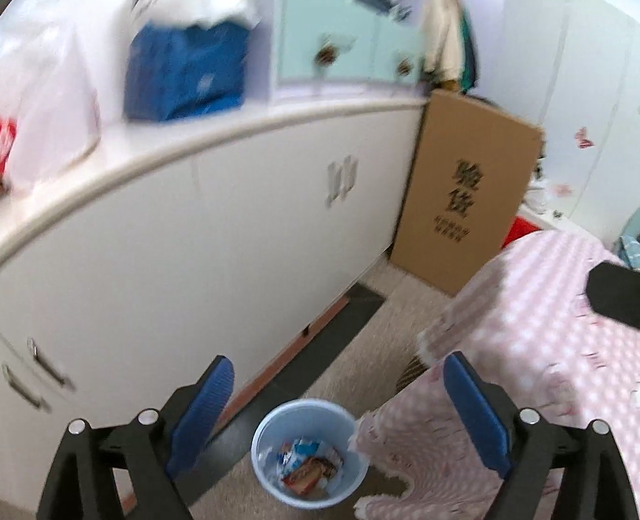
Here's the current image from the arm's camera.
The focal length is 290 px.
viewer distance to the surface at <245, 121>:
427 millimeters.
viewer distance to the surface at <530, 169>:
757 millimeters.
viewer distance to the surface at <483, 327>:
233 millimeters.
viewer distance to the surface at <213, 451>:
673 millimeters.
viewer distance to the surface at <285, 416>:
574 millimeters.
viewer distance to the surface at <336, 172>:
678 millimeters.
